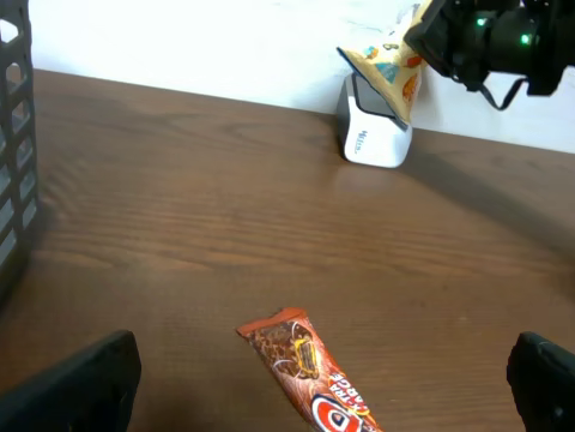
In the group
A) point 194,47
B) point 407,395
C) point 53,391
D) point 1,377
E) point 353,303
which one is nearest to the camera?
point 53,391

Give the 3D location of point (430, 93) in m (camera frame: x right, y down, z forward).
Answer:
(0.238, -0.204, 0.626)

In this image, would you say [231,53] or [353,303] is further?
[231,53]

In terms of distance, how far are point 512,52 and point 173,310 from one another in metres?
0.333

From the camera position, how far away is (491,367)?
0.970ft

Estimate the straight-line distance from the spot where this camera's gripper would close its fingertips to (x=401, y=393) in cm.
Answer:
20.6

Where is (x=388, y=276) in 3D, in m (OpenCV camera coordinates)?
(0.095, 0.056, 0.357)

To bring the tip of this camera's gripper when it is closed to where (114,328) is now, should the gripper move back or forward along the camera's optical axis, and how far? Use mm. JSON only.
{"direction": "forward", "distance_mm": 171}

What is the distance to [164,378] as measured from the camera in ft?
0.804

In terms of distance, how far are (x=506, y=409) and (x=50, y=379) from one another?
0.302m

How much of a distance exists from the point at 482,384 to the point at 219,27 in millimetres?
513

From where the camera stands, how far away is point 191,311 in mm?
287

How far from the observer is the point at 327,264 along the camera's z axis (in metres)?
0.352

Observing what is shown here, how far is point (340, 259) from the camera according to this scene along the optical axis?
1.187ft

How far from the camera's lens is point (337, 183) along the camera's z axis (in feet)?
1.530

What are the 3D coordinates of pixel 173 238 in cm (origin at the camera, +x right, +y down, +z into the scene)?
(-9.7, 1.9, 34.1)

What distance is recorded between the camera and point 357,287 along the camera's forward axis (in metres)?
0.338

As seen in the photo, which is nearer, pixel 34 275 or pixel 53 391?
pixel 53 391

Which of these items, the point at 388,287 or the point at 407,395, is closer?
the point at 407,395

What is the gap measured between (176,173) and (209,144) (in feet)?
0.242

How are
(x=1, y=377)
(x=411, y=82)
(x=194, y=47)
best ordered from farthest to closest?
(x=194, y=47) > (x=411, y=82) > (x=1, y=377)

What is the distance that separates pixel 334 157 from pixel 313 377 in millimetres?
317

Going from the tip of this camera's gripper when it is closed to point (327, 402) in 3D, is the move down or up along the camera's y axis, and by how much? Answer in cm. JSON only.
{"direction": "down", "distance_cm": 8.6}

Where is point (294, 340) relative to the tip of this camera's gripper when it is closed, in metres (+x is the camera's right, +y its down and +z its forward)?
(-0.002, 0.056, 0.186)

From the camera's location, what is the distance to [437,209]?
1.530 feet

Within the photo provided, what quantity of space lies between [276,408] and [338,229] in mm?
195

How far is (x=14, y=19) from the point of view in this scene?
0.665ft
